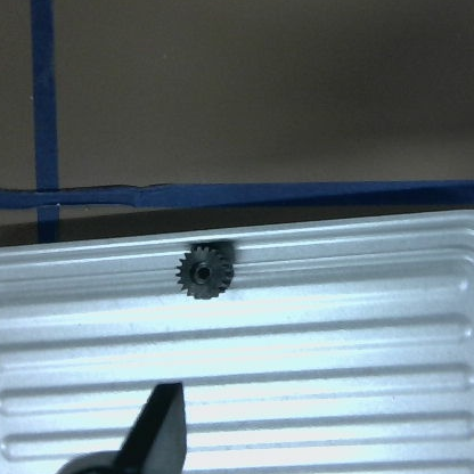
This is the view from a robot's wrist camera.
gripper to the small black toothed bearing gear: go left or go right? Reply in plain English.
To bring the tool in line with the small black toothed bearing gear, nudge it left.
Is moving up or moving down in the wrist cam view what aims the gripper at the small black toothed bearing gear? Reply in plain English.
To point straight at the small black toothed bearing gear, the robot's hand shifts in its camera picture up.
How far ahead of your fingertips is the small black toothed bearing gear, counting only the way the gripper faces? Reply in plain English.
Counting only the direction the gripper points, the small black toothed bearing gear is ahead of the jaw tips by 0.061 metres.
